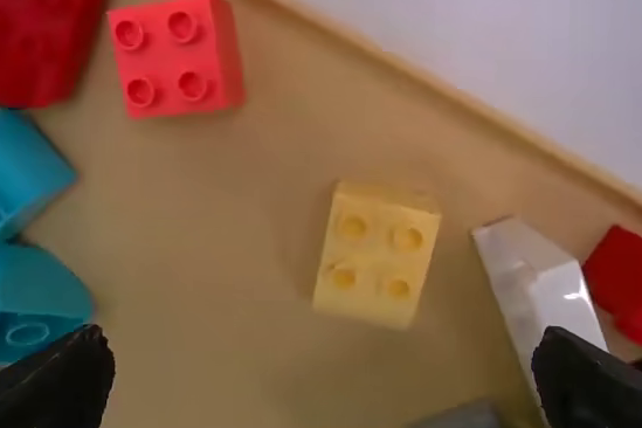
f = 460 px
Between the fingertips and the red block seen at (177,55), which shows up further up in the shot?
the red block seen at (177,55)
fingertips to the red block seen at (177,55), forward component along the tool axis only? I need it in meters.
approximately 0.065 m
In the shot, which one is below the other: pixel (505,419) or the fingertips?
pixel (505,419)
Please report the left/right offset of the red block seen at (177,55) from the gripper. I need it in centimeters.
left by 4.1 cm
